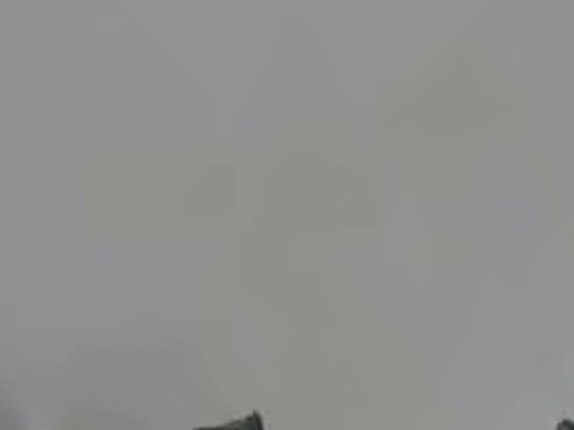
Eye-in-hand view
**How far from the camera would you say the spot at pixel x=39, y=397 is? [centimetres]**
78.7 cm

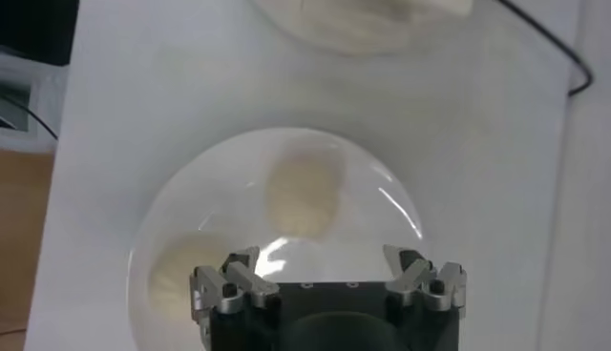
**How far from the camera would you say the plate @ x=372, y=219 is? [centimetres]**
34.7 cm

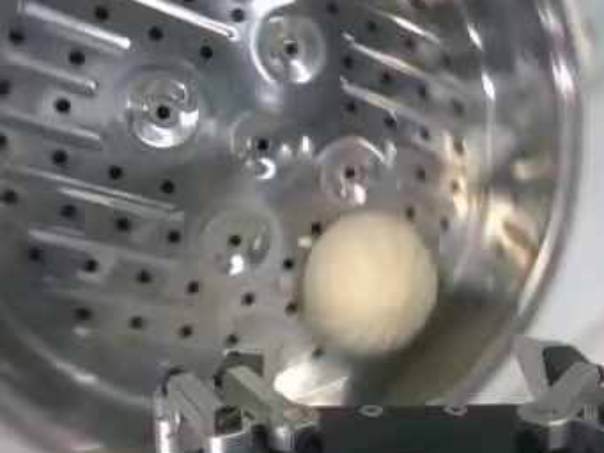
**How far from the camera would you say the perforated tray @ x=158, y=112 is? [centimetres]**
28.7 cm

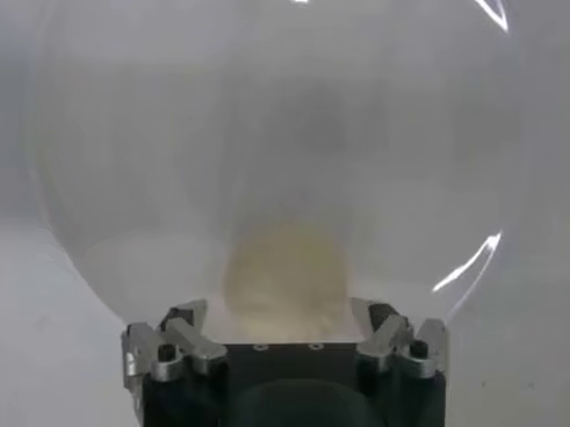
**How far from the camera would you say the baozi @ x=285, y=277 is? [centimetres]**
26.1 cm

